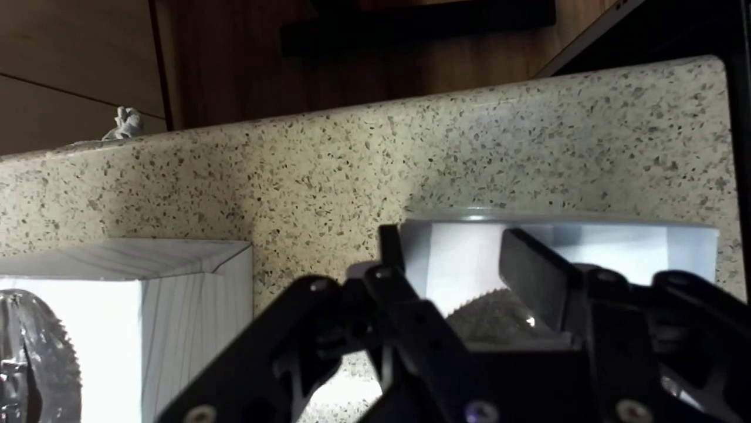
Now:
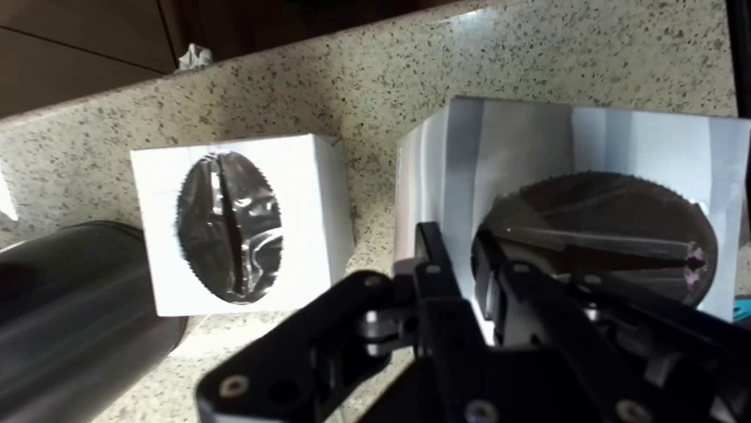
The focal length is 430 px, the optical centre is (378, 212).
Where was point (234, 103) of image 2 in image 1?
[130, 189]
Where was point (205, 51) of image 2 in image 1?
[133, 117]
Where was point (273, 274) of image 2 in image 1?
out of view
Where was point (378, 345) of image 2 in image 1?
on the gripper
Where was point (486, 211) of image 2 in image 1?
out of view
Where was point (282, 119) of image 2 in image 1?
[184, 214]
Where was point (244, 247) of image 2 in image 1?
[39, 417]
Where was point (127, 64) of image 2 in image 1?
[106, 107]
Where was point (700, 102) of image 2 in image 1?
hidden
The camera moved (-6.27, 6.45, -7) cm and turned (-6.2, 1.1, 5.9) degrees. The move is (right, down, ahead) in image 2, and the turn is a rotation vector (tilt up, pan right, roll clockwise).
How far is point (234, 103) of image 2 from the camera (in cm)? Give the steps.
Match in image 1: (130, 189)
Lens distortion: small
With the camera's turn undone = (130, 189) rotated by (6.2, -1.1, -5.9) degrees = (113, 168)
Shift in x = 113 − 234 = -121 px
Pixels from centre = 113 − 378 = -265 px
Depth = (focal length × move right − pixels from centre × move ahead) ÷ shift = (430 × (-6.27) − (-265) × (-7)) ÷ (-121) = (-2696.1 − 1855) ÷ (-121) = -4551.1 ÷ (-121) = 37.6 cm
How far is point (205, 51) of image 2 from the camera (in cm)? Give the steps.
Match in image 1: (133, 117)
Lens distortion: small
With the camera's turn undone = (133, 117) rotated by (6.2, -1.1, -5.9) degrees = (104, 93)
Shift in x = 104 − 205 = -101 px
Pixels from centre = 104 − 378 = -274 px
Depth = (focal length × move right − pixels from centre × move ahead) ÷ shift = (430 × (-6.27) − (-274) × (-7)) ÷ (-101) = (-2696.1 − 1918) ÷ (-101) = -4614.1 ÷ (-101) = 45.7 cm
